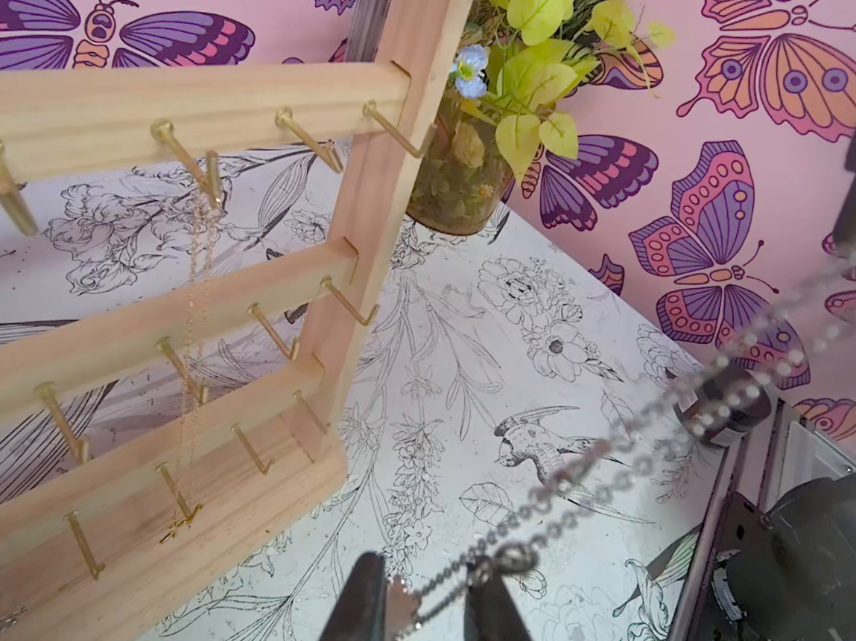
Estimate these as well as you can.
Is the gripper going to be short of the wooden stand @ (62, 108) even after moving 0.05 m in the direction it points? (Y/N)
Y
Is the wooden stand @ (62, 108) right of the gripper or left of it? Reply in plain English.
It's left for the wooden stand @ (62, 108).
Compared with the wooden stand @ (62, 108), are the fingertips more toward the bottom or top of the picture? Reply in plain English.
The fingertips are nearer the bottom of the picture than the wooden stand @ (62, 108).
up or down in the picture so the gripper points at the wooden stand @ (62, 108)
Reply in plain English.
Should be up.
